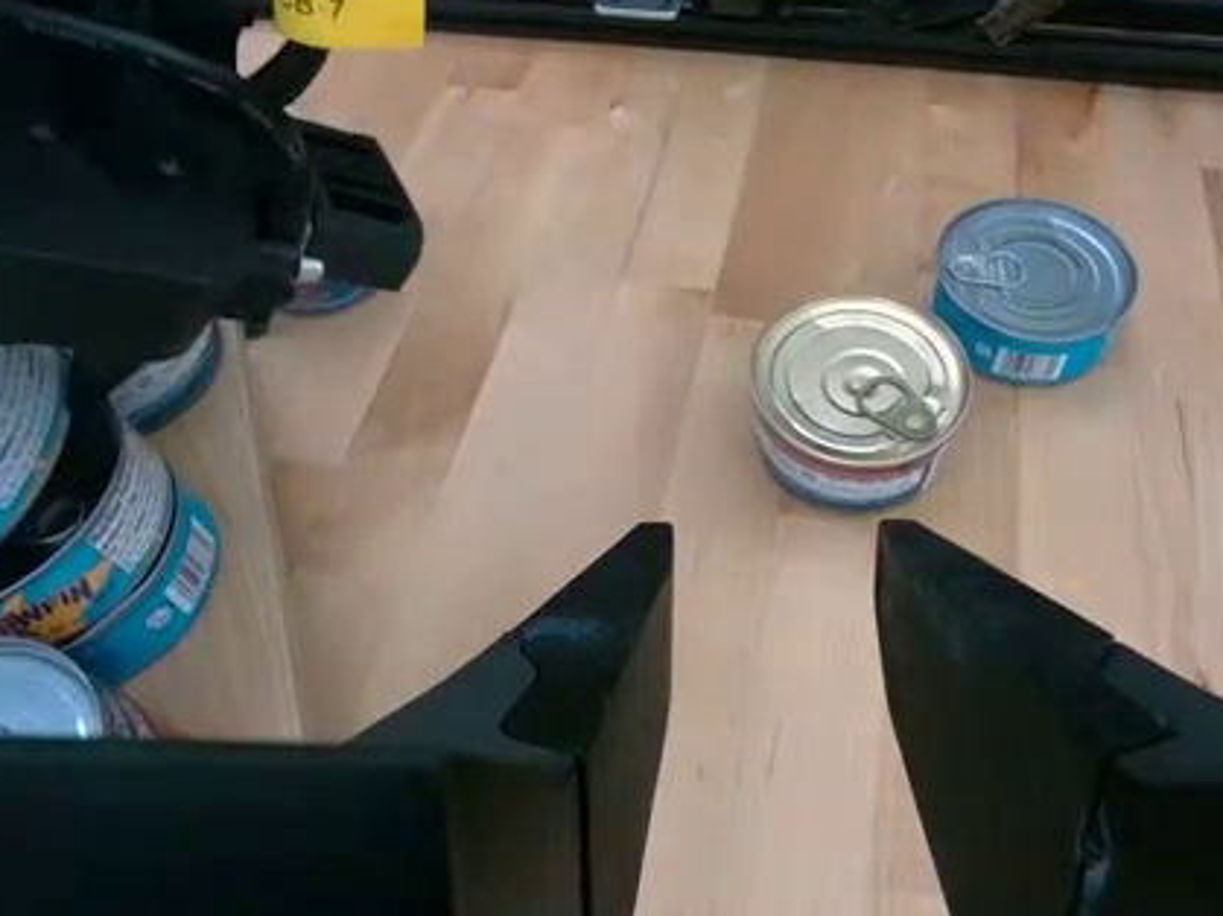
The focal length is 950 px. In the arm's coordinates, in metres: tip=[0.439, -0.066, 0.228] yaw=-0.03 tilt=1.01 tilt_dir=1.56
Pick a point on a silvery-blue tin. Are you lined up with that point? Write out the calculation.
Silvery-blue tin: pixel (1034, 290)
Going straight down, the gripper lands: below the image
Error right in the image ≈ 0.131 m
Error up in the image ≈ 0.235 m
Image right, in the arm's axes = (cos(yaw), sin(yaw)) = (cos(-0.03), sin(-0.03)) = (1.000, -0.030)
Image up, in the arm's axes = (-sin(yaw), cos(yaw)) = (0.030, 1.000)
Move = error right * image right + error up * image up = 0.131 * (1.000, -0.030) + 0.235 * (0.030, 1.000) = (0.138, 0.231) m
New position = tip + move = (0.439, -0.066) + (0.138, 0.231) = (0.577, 0.165) m
Length of the move = sqrt(0.138^2 + 0.231^2) = 0.269 m
Lined up (within 0.02 m)? 0.269 >= 0.02, so no
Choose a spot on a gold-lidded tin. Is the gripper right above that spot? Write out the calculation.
Gold-lidded tin: pixel (859, 398)
Going straight down, the gripper lands: below the image
Error right in the image ≈ 0.049 m
Error up in the image ≈ 0.175 m
Image right, in the arm's axes = (cos(yaw), sin(yaw)) = (cos(-0.03), sin(-0.03)) = (1.000, -0.030)
Image up, in the arm's axes = (-sin(yaw), cos(yaw)) = (0.030, 1.000)
Move = error right * image right + error up * image up = 0.049 * (1.000, -0.030) + 0.175 * (0.030, 1.000) = (0.054, 0.174) m
New position = tip + move = (0.439, -0.066) + (0.054, 0.174) = (0.493, 0.108) m
Length of the move = sqrt(0.054^2 + 0.174^2) = 0.182 m
Lined up (within 0.02 m)? 0.182 >= 0.02, so no
